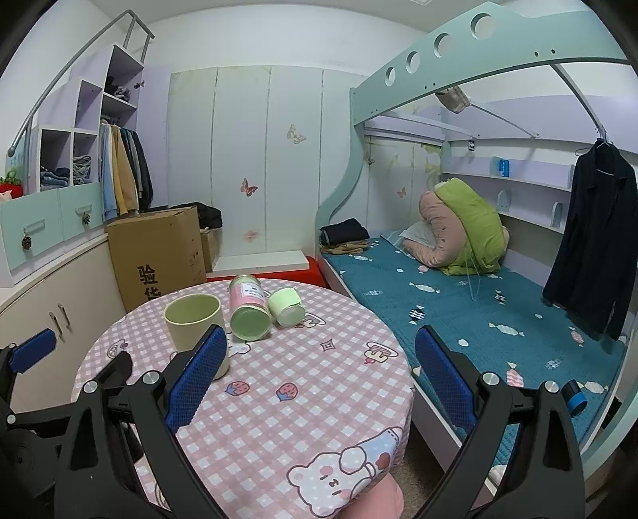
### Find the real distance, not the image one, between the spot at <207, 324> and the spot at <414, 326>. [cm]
Around 81.0 centimeters.

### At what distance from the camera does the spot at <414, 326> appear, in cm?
Maybe 87.4 centimeters.

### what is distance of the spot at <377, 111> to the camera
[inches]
Looks like 49.1 inches.

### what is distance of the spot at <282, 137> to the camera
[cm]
Roughly 159.6 centimeters from the viewpoint.

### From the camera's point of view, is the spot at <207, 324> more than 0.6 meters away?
No

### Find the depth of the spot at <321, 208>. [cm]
About 181.7 centimeters.

